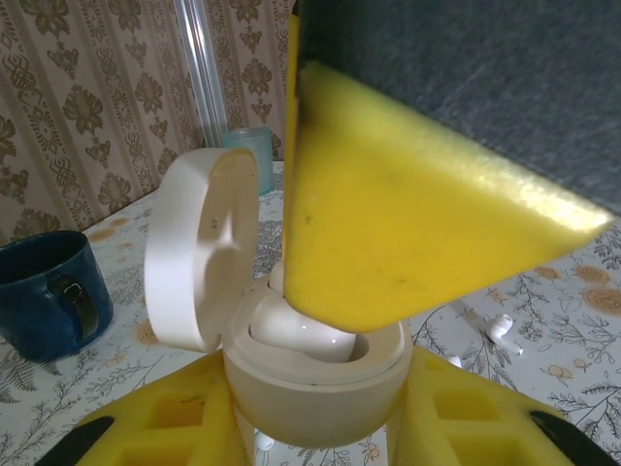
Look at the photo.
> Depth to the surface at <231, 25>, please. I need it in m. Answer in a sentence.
The surface at <231, 25> sits 0.734 m from the camera.
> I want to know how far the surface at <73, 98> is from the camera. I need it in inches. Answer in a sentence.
The surface at <73, 98> appears at a camera distance of 21.7 in.
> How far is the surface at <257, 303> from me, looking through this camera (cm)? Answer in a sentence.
The range from the camera to the surface at <257, 303> is 7.9 cm.
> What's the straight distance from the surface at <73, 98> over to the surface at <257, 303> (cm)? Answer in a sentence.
A straight line from the surface at <73, 98> to the surface at <257, 303> would be 62.1 cm long.
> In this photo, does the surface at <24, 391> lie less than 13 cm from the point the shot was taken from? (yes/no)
no
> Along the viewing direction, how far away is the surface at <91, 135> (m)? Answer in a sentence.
The camera is separated from the surface at <91, 135> by 0.582 m.
